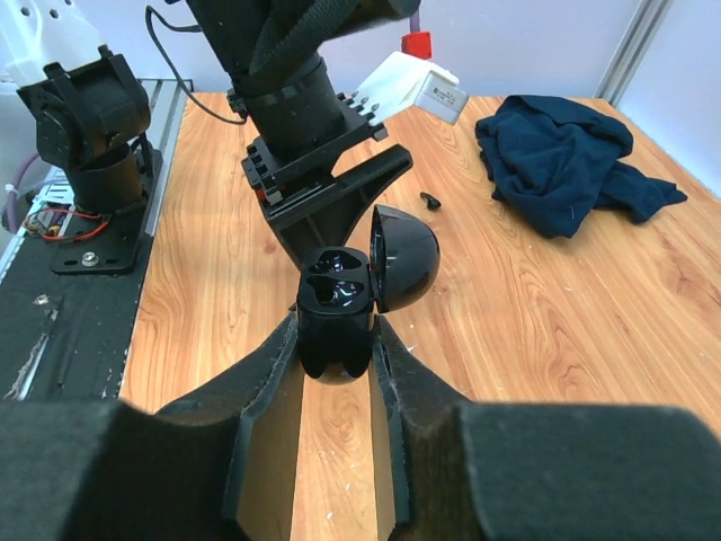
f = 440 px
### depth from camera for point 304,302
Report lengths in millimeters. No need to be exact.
111 mm.

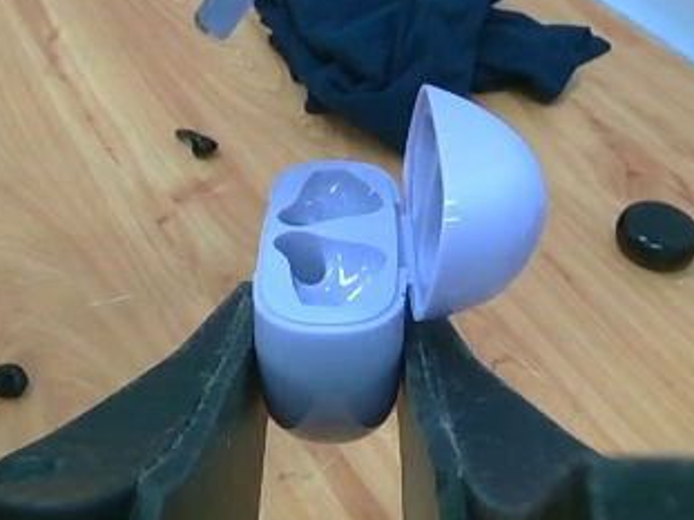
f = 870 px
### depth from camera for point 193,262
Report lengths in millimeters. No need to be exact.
474 mm.

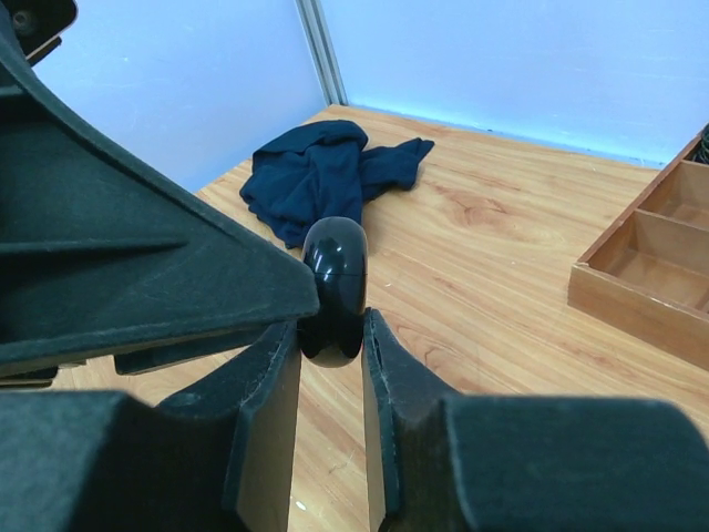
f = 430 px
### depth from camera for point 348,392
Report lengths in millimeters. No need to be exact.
367 mm.

